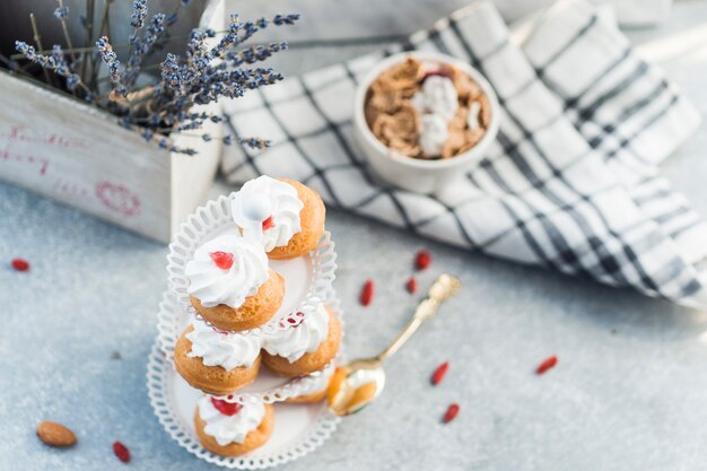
Input: Width across the white scalloped cake stand seen at (294, 270), please.
Output: That'd be about 0.12 meters.
Input: Set the gripper width for the white ceramic bowl seen at (416, 166): how wide is it?
Output: Something like 0.12 meters.
Input: 0.03 meters of clearance, enough for the cream puff seen at (233, 284)?
Output: No.
Input: Give me the depth of the cream puff seen at (233, 284).
Output: Around 1.03 meters.
Input: Give me the width of the bowl of granola seen at (424, 120), please.
Output: Around 0.12 meters across.
Input: What's the camera's distance to the bowl of granola seen at (424, 120)?
Output: It's about 1.32 meters away.
